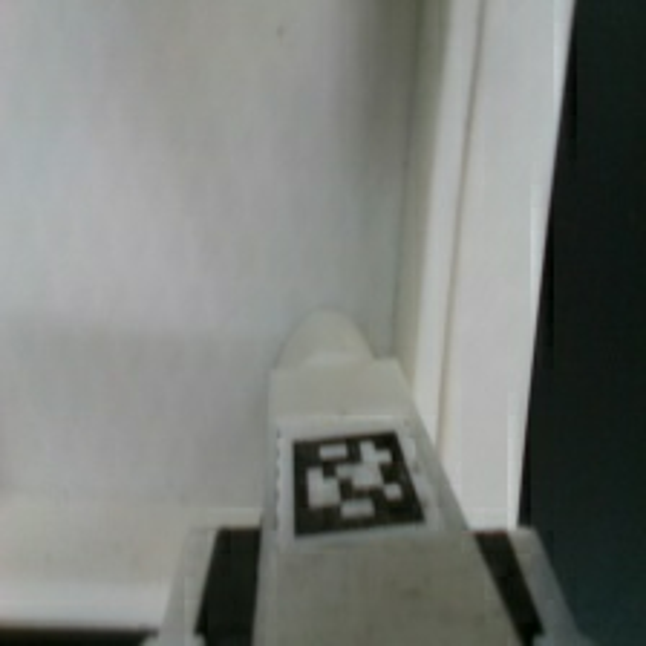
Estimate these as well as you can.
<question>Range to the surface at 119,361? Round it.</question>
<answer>about 13 cm</answer>
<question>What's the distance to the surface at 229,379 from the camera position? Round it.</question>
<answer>about 14 cm</answer>
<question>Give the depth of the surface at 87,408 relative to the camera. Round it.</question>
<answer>about 14 cm</answer>
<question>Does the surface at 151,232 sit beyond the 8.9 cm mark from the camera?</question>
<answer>yes</answer>
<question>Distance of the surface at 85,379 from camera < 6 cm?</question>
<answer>no</answer>
